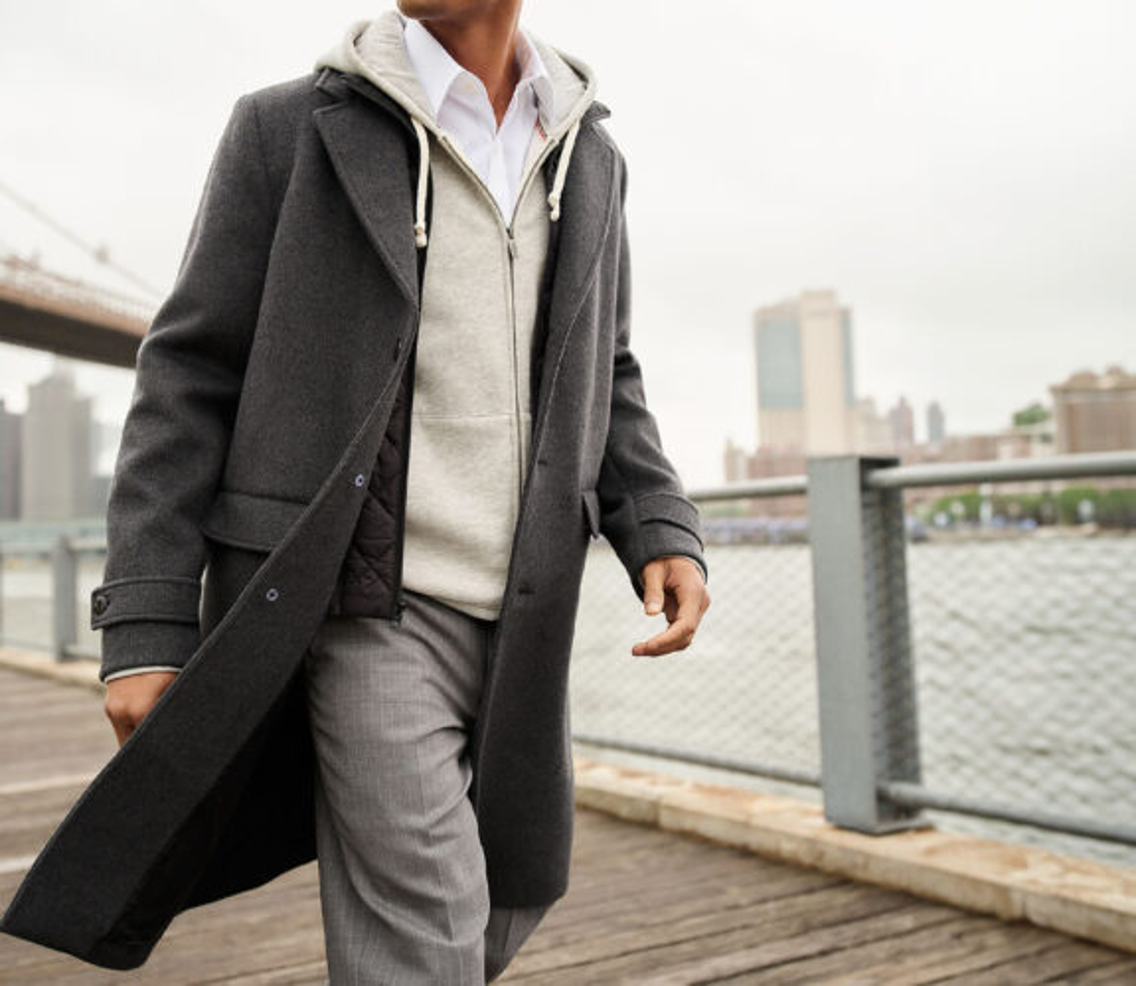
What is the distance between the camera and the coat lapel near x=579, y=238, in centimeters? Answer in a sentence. The coat lapel near x=579, y=238 appears at a camera distance of 213.7 centimeters.
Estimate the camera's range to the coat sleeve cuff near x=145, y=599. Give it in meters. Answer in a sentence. The coat sleeve cuff near x=145, y=599 appears at a camera distance of 1.936 meters.
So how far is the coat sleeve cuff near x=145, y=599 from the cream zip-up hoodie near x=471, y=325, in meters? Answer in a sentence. The coat sleeve cuff near x=145, y=599 and the cream zip-up hoodie near x=471, y=325 sit about 0.483 meters from each other.
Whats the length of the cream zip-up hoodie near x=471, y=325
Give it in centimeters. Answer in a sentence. A ruler laid along the cream zip-up hoodie near x=471, y=325 would read about 70.9 centimeters.
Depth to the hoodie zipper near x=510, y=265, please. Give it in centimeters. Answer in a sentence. Measured from the camera, the hoodie zipper near x=510, y=265 is 209.1 centimeters away.
